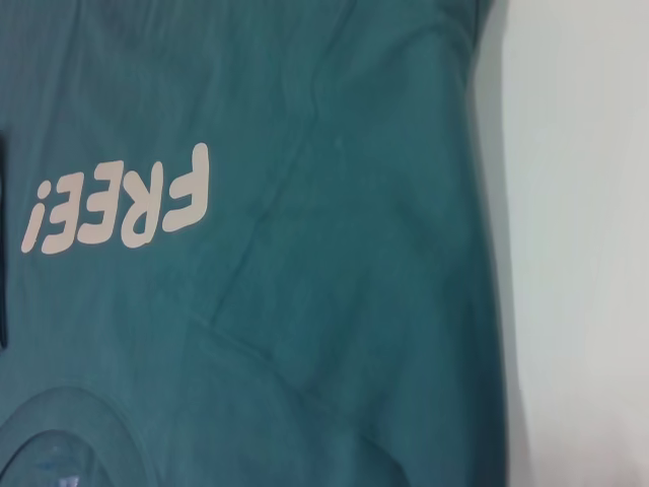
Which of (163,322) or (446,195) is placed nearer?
(446,195)

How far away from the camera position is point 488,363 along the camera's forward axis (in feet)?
0.735

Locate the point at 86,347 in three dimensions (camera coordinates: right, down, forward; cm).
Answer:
(-14.1, 5.8, 35.8)

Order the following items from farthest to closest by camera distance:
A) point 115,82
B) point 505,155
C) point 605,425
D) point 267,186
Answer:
point 115,82 > point 267,186 > point 505,155 > point 605,425

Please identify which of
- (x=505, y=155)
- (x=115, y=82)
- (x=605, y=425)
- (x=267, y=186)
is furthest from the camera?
(x=115, y=82)

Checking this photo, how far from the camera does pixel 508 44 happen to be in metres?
0.255

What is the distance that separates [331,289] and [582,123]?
11.9 cm

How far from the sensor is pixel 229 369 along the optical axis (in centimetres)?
28.9

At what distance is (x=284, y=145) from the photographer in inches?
12.15

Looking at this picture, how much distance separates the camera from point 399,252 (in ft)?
0.822

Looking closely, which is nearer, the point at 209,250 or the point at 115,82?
the point at 209,250

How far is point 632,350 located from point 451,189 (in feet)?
0.287

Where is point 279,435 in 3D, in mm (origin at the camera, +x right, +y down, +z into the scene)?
(-21, 80, 262)

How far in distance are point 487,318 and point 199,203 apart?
175 mm

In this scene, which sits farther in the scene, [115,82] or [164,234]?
[115,82]

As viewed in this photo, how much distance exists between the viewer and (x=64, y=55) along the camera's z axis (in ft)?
1.548

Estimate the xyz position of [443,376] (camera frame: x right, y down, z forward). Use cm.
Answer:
(4.2, 4.8, 22.8)

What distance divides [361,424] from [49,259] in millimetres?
264

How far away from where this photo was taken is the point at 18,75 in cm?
50.8

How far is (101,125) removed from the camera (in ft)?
1.360

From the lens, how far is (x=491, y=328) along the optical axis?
0.746 ft

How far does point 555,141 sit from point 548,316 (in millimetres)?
66

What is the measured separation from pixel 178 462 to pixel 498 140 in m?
0.205
